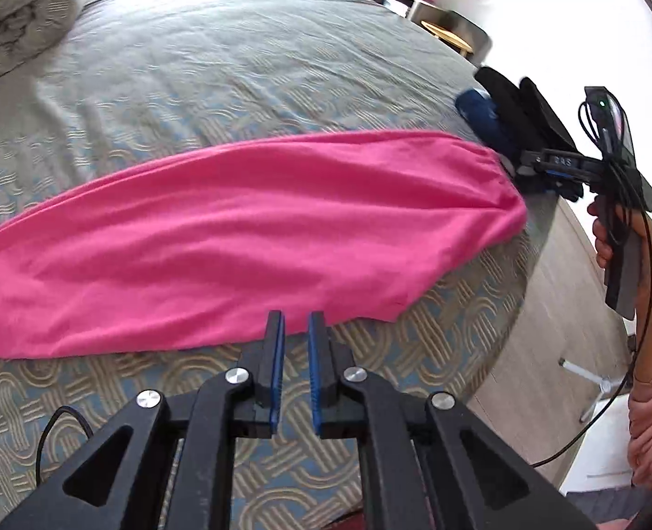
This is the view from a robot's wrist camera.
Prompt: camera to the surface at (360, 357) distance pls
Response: About 0.22 m.

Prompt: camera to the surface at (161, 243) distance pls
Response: About 0.20 m.

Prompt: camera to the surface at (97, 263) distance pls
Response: About 0.18 m.

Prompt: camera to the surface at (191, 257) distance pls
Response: About 0.21 m.

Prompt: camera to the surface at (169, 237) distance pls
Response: About 0.21 m.

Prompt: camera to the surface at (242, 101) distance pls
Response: About 0.30 m.

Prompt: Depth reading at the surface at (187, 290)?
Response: About 0.20 m.

